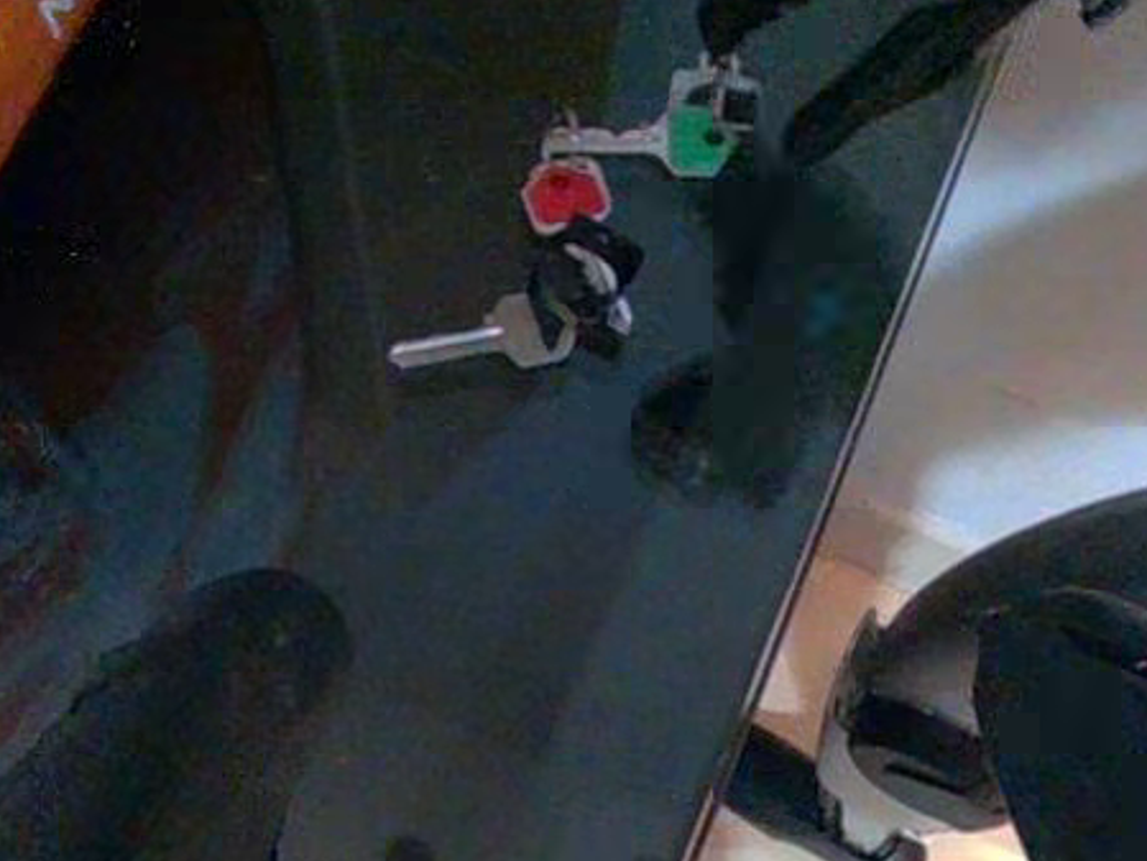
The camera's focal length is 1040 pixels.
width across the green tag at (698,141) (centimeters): 1.9
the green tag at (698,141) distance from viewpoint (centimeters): 28.2
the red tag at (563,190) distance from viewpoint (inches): 10.6
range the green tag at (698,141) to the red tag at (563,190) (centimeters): 4.3
